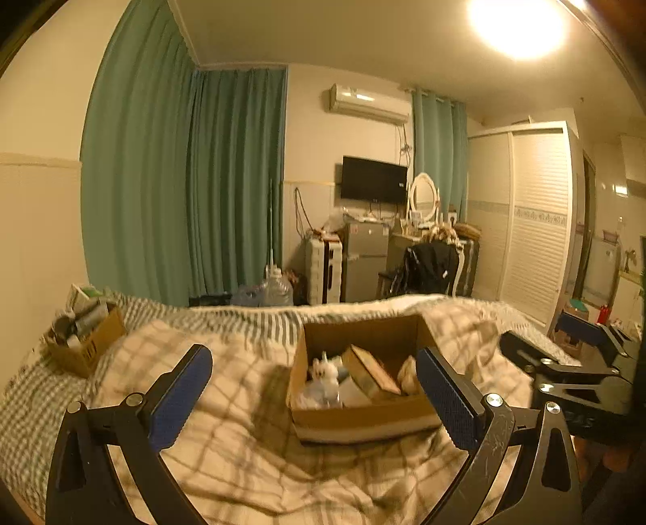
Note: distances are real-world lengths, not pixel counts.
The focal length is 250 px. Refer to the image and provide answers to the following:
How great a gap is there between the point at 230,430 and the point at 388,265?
7.311ft

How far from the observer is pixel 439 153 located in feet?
7.792

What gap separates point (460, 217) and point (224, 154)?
277.7cm

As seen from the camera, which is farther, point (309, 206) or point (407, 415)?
point (309, 206)

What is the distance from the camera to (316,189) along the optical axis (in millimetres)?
2320

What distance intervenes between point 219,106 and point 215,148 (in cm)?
48.0

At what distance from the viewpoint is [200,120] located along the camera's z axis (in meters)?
1.894

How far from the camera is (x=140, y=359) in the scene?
1.087 feet

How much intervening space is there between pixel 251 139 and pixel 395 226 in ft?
5.564

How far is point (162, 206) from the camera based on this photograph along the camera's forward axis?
1.498m

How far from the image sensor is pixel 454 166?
2.463 meters

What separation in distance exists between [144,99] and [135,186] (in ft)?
1.786

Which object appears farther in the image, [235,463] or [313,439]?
[313,439]

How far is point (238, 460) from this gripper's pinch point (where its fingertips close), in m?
0.229

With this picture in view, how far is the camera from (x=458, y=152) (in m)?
2.397

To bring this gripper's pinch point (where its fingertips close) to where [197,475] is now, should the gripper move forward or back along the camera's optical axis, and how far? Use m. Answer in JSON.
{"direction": "forward", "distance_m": 0.047}

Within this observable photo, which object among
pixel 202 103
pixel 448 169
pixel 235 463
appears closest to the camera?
pixel 235 463

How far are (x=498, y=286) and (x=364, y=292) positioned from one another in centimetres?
157.7

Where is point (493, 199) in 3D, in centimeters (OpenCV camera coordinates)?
(203.9, -86.9, 217.1)

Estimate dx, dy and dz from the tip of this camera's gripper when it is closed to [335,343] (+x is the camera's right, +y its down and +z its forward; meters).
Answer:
(0.039, 0.087, 0.310)

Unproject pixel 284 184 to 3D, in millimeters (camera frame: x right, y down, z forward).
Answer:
(-286, -881, 2266)

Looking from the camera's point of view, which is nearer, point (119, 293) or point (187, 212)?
point (119, 293)

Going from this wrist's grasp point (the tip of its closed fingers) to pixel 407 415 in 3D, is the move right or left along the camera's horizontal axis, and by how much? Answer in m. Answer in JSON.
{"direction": "right", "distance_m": 0.119}

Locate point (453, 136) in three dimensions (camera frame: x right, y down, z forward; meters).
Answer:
(1.735, -1.739, 2.364)

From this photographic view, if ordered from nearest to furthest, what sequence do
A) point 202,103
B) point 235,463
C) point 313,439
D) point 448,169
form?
point 235,463, point 313,439, point 202,103, point 448,169

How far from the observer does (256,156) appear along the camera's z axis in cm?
215.6

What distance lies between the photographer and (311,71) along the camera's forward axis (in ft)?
6.413
